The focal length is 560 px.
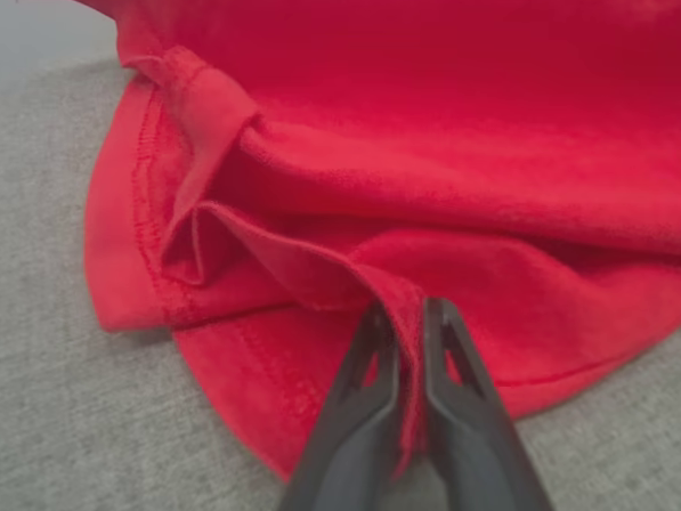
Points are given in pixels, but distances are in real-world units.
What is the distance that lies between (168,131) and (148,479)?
10.0cm

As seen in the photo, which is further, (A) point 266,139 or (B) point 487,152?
(B) point 487,152

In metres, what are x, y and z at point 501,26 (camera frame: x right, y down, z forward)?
(0.037, -0.053, 0.127)

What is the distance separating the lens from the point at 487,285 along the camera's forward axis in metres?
0.107

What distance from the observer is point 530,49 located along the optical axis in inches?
4.97

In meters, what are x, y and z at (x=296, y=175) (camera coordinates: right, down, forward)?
(-0.008, -0.015, 0.107)

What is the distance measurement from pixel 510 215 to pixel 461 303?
0.020 meters

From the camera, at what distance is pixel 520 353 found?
106mm

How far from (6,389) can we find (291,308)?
5.7 centimetres

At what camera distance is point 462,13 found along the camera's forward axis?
0.129 metres

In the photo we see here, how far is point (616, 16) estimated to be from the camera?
0.374 feet

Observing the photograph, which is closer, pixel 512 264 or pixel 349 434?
pixel 349 434

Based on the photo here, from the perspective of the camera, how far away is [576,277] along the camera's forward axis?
0.346ft

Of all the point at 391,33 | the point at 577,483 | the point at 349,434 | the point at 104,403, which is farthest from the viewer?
the point at 391,33

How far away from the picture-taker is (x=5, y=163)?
18.3 centimetres

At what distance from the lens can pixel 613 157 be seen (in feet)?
0.404

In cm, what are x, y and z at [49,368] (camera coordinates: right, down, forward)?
(-5.8, 2.3, 12.3)

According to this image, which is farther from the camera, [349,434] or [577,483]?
[577,483]

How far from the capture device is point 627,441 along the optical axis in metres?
0.097

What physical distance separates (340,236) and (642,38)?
7.9 centimetres

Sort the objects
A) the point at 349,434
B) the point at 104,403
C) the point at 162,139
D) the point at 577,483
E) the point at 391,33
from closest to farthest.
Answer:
the point at 349,434
the point at 577,483
the point at 104,403
the point at 391,33
the point at 162,139

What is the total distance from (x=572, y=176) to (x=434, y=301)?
4.9 centimetres

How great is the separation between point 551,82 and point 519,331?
0.203ft
